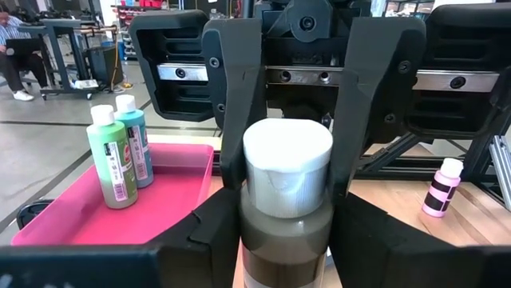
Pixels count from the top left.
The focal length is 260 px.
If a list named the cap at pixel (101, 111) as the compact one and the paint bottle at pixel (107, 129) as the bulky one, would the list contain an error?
no
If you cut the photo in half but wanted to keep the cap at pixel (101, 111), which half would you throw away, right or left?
right
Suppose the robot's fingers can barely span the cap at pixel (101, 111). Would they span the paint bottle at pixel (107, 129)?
no
